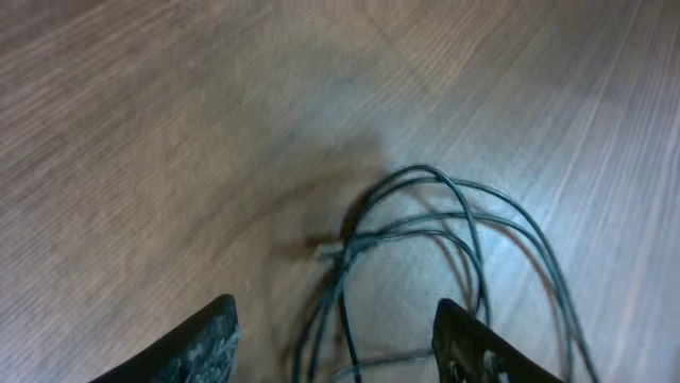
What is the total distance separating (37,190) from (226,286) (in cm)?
7.9

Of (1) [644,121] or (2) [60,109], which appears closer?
(2) [60,109]

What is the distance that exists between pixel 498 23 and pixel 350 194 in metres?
0.192

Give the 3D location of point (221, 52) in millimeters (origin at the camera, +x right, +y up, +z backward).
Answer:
(-58, 67, -165)

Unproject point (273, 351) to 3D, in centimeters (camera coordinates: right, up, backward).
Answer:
(-3.0, -7.0, -15.2)

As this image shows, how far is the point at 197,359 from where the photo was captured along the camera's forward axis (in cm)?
6.9

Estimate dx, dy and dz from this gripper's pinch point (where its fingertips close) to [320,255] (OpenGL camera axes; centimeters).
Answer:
(-0.9, 0.3, -7.4)

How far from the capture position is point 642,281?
0.285 metres

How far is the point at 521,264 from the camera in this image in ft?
0.746

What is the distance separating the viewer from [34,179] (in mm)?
127

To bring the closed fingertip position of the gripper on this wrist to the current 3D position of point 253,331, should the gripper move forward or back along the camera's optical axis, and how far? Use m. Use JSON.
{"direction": "forward", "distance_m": 0.055}

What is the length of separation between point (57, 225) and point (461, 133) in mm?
214

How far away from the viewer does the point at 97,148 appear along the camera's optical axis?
0.137 m

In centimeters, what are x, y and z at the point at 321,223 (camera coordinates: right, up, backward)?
(-1.0, -1.6, -17.2)

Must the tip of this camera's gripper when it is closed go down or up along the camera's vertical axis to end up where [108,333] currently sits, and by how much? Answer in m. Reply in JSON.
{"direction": "down", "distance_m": 0.019}

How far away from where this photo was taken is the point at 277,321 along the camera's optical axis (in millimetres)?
155

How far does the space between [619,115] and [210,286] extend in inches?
14.79

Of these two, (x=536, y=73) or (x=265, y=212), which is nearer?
(x=265, y=212)

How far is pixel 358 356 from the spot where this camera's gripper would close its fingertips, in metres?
0.087

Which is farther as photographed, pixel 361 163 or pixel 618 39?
pixel 618 39

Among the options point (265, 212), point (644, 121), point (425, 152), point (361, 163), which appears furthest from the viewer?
point (644, 121)

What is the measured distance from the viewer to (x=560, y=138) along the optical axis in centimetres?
27.0

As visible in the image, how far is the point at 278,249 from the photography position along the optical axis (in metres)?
0.161

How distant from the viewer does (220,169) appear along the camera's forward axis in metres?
0.156

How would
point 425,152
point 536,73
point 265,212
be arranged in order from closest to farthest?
1. point 265,212
2. point 425,152
3. point 536,73

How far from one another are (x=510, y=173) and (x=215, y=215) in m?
0.195

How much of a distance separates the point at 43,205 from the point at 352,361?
5.70 inches
